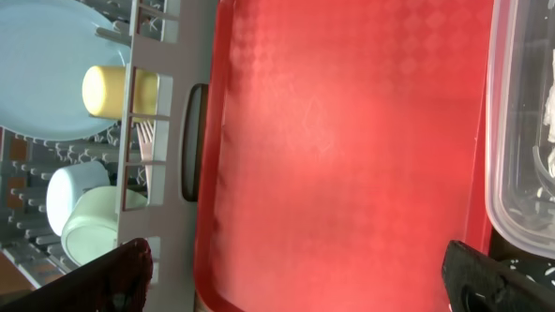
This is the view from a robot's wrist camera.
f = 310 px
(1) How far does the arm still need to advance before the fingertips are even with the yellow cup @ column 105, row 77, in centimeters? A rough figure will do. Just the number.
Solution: 25
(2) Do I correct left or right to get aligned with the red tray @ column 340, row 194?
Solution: right
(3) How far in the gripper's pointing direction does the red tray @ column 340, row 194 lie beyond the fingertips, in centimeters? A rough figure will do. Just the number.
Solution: 16
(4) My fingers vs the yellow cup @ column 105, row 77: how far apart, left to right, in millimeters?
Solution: left: 208
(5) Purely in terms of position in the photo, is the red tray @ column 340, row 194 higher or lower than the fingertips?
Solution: higher
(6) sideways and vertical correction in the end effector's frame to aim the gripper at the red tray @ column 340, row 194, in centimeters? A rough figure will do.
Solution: right: 4; down: 9
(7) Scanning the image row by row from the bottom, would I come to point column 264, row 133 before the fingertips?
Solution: no
